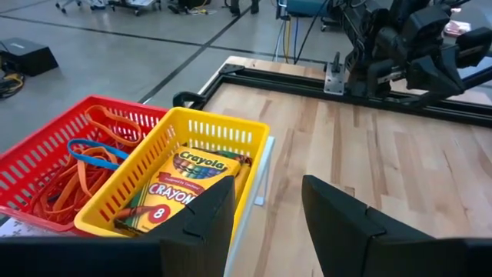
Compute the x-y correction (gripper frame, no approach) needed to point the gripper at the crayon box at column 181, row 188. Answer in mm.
It's 71 mm left and 61 mm down.

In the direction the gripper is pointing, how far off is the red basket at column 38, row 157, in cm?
12.7 cm along the approach axis.

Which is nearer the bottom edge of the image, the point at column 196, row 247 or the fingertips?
The point at column 196, row 247 is nearer the bottom of the image than the fingertips.

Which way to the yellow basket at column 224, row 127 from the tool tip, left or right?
It's left for the yellow basket at column 224, row 127.

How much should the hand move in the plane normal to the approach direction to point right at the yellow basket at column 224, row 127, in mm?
Shift 37 mm left and 23 mm down.

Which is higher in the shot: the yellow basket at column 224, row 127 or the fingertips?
The yellow basket at column 224, row 127 is higher in the shot.

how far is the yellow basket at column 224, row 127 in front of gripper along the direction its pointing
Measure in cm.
16.1 cm more.

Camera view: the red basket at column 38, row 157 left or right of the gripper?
Confirmed: left.

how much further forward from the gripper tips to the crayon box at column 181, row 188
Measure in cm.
About 9.8 cm, forward only.

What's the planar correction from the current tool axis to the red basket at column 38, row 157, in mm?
Go 219 mm left and 44 mm down.

